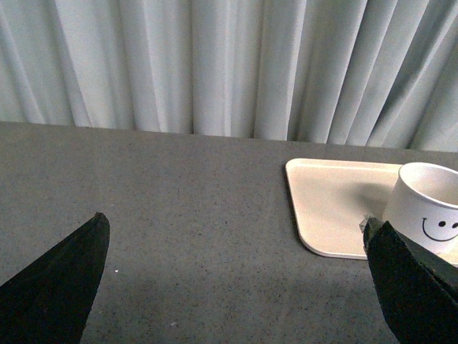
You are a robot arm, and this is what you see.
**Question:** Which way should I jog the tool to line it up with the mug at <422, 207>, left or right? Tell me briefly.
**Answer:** The mug at <422, 207> lies to the gripper's right.

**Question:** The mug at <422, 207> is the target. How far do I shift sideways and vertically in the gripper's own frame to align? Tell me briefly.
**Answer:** Move 9.3 inches right and 6.0 inches down.

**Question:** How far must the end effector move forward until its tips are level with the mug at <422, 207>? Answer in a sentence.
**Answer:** Only counting the approach direction, the mug at <422, 207> is forward of the fingertip plane by 7.8 inches.

